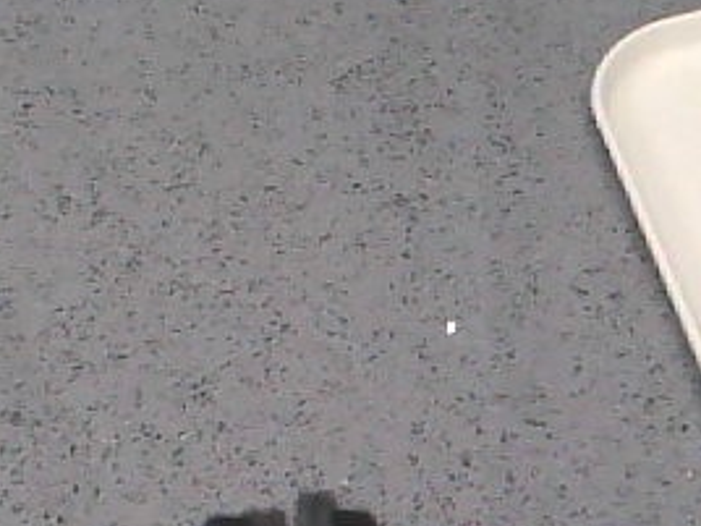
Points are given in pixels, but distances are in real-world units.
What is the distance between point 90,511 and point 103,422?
3.1 cm

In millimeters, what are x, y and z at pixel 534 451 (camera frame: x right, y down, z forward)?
(54, 55, 376)

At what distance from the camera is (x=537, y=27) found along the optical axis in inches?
18.77

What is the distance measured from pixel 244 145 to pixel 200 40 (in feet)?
0.197

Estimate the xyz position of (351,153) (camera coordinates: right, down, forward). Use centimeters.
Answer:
(0.0, -3.9, 45.4)

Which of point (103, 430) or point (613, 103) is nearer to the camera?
point (103, 430)

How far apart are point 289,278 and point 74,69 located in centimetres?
14.0

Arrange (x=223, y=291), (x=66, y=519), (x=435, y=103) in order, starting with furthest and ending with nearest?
1. (x=435, y=103)
2. (x=223, y=291)
3. (x=66, y=519)

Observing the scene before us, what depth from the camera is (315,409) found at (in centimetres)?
39.4

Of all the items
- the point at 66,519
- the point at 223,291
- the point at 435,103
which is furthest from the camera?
the point at 435,103

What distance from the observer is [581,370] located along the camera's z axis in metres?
0.389

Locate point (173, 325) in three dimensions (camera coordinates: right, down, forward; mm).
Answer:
(-58, 21, 420)

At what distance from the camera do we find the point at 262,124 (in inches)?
18.45

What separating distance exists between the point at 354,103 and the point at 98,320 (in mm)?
123

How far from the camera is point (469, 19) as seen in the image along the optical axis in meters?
0.485

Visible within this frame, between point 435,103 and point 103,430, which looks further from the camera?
point 435,103

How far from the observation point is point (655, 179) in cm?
42.5

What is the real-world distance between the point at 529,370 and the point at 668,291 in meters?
0.047

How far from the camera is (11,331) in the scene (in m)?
0.428

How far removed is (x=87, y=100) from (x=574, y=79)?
7.15 inches

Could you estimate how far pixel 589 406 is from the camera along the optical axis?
382 mm

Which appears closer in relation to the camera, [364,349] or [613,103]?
[364,349]

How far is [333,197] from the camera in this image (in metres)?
0.443
